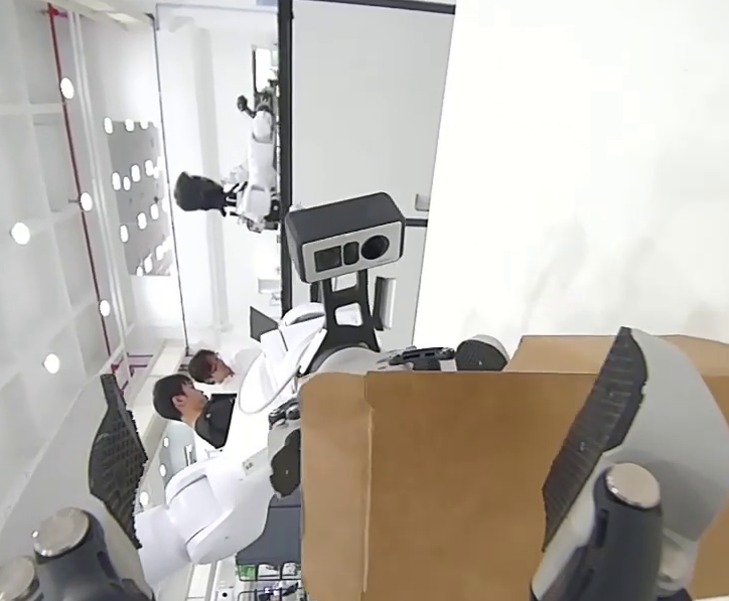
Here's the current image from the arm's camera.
**Question:** I need the actual distance from point <105, 198> to point <644, 540>, not the on-screen one. Reply in plain English.
**Answer:** Estimated: 6846 millimetres.

**Question:** I need to know which of point <157, 272> and point <316, 171> is farther from the camera. Reply in plain English.
**Answer:** I think point <157, 272>.

**Question:** What depth does the camera see point <683, 109> at? Reply in plain English.
**Answer:** Looks like 233 millimetres.

**Question:** Let me know the depth of point <602, 291>. Reply in plain English.
**Answer:** Maybe 294 millimetres.

**Question:** Estimate the real-world distance between point <56, 321> and point <157, 272>. Reply in plain English.
**Answer:** About 1320 millimetres, straight-line.

**Question:** In this picture, how far from the camera is point <56, 321>? Reply in plain English.
**Answer:** I'd say 5207 millimetres.

**Question:** Depth of point <644, 540> from the viewer? Reply in plain English.
**Answer:** 63 millimetres, roughly.

